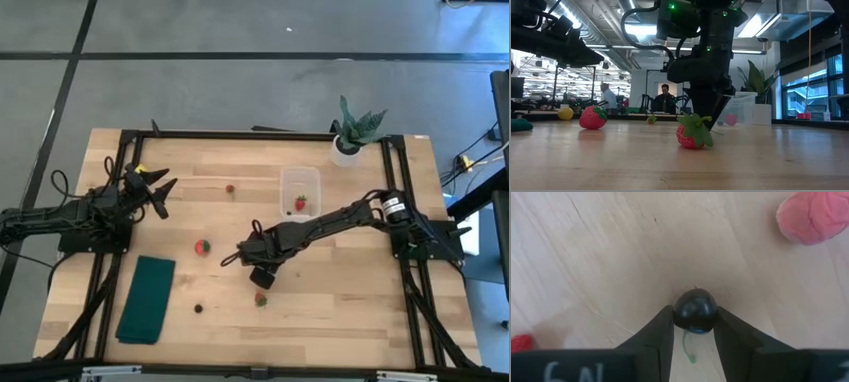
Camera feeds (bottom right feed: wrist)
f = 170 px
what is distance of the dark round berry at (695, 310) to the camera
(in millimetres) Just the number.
95

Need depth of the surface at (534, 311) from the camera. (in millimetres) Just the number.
106

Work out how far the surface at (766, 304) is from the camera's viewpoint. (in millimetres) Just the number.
109

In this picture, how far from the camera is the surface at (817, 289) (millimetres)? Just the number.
108

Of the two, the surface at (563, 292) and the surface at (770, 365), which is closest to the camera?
surface at (770, 365)

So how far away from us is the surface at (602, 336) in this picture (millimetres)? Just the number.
111

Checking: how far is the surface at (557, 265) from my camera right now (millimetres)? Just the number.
100

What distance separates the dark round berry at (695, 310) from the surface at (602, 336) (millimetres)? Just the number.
64

